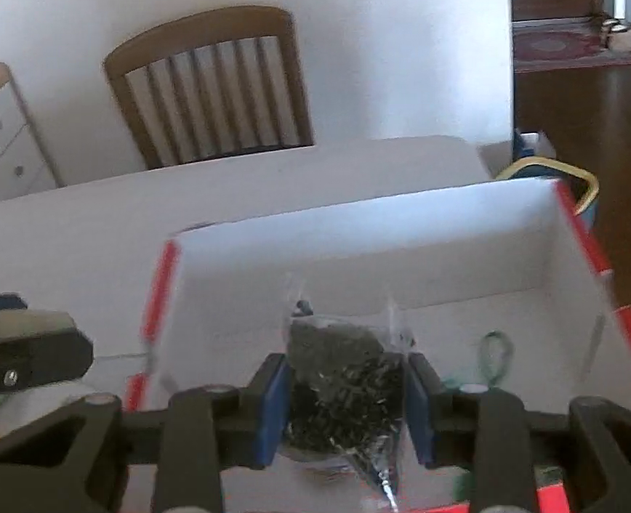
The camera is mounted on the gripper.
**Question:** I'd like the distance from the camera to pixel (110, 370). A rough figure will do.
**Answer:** approx. 44 cm

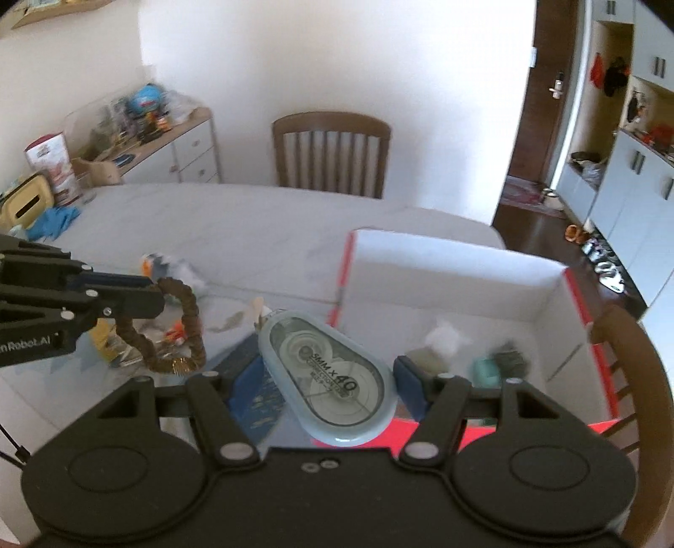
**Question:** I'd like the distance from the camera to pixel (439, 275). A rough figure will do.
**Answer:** approx. 36 cm

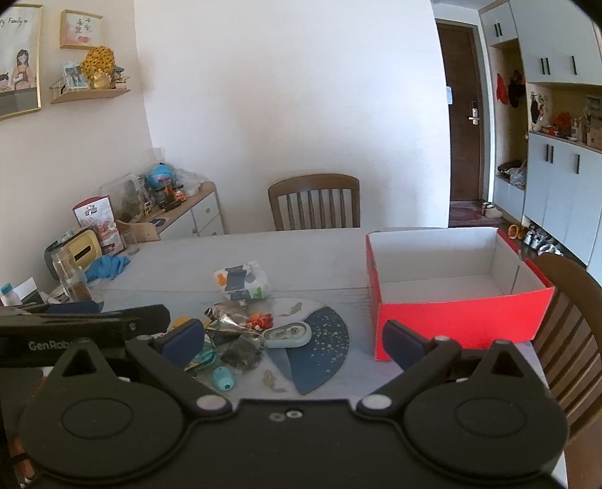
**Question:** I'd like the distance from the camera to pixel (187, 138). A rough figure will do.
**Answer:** approx. 136 cm

